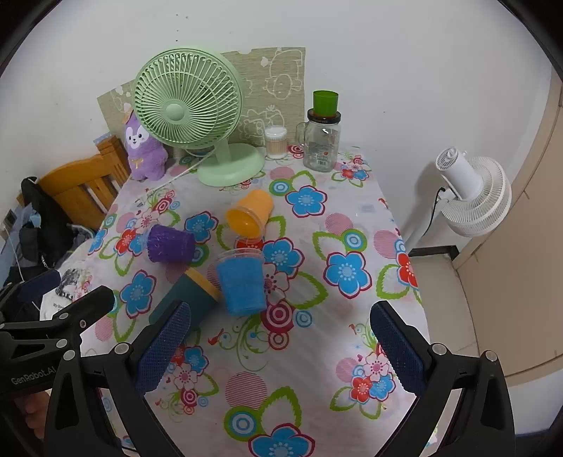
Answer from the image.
[request] Tell me how wide the orange cup @ column 247, row 218 is. In millimetres, please. Just the number.
[reply] 61
[request] What length does the orange cup @ column 247, row 218 have, in millimetres? Just the number.
[reply] 89
[request] Need the closer of the purple plush toy and the orange cup @ column 247, row 218 to the camera.
[reply] orange cup
